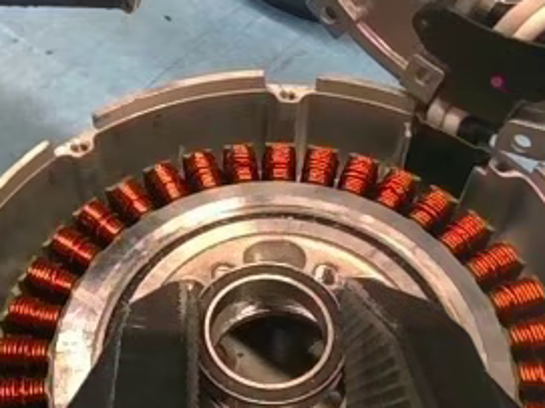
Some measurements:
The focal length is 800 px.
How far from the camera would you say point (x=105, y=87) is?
Depth: 17.0 cm.

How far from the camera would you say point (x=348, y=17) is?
Depth: 12.3 cm.

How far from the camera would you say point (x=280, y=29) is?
Depth: 18.5 cm.

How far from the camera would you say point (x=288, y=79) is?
Depth: 17.6 cm.

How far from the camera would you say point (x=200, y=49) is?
Depth: 17.9 cm.

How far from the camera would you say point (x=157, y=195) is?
Depth: 12.4 cm.

